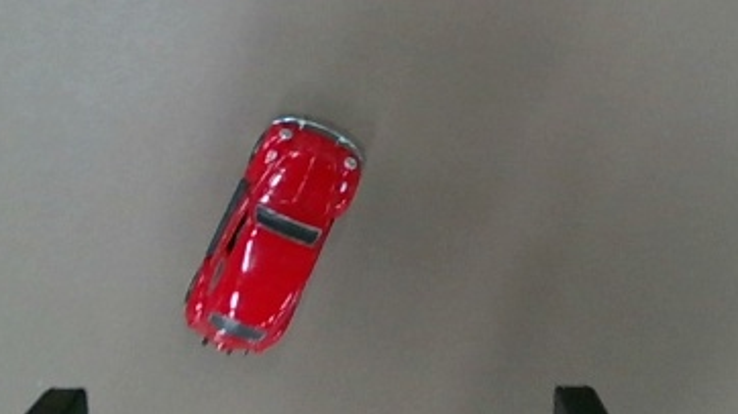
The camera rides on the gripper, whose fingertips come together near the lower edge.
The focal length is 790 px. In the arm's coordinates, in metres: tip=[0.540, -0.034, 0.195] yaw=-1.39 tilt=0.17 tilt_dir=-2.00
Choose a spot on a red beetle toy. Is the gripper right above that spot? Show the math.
Red beetle toy: at (278, 235)
Where the gripper would land: (289, 174)
Offset right in the picture ≈ -0.007 m
Offset up in the picture ≈ -0.025 m
Picture right, in the arm's axes = (cos(yaw), sin(yaw)) = (cos(-1.39), sin(-1.39)) = (0.180, -0.984)
Picture up, in the arm's axes = (-sin(yaw), cos(yaw)) = (0.984, 0.180)
Move = offset right × picture right + offset up × picture up = -0.007 × (0.180, -0.984) + (-0.025) × (0.984, 0.180) = (-0.026, 0.002) m
Target = tip + move = (0.540, -0.034) + (-0.026, 0.002) = (0.514, -0.032) m
Length of the move = √((-0.026)² + 0.002²) = 0.026 m
Lined up (within 0.02 m)? 0.026 ≥ 0.02, so no
